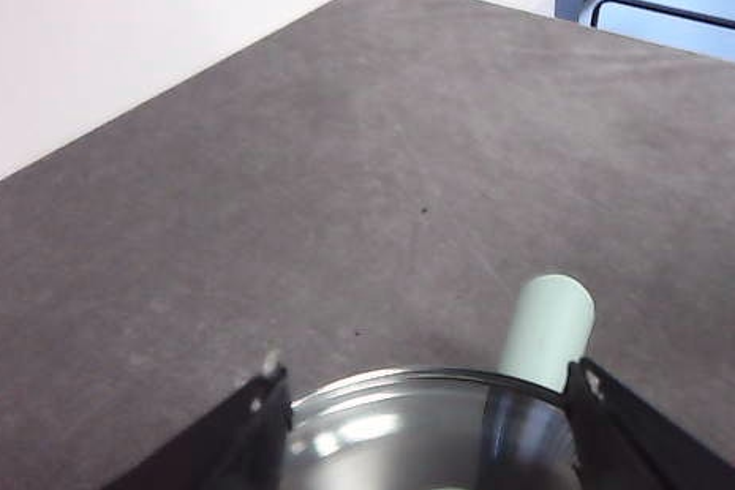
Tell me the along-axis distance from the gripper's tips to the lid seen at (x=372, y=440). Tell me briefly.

3.1 in ahead.

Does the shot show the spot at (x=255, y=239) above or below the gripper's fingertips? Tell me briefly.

In the shot, the spot at (x=255, y=239) is above the gripper's fingertips.

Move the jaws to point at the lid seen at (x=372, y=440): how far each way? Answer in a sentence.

Slide 0.7 in to the left and 3.2 in down.

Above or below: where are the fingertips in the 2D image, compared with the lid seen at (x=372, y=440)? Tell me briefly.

In the 2D image, the fingertips are above the lid seen at (x=372, y=440).

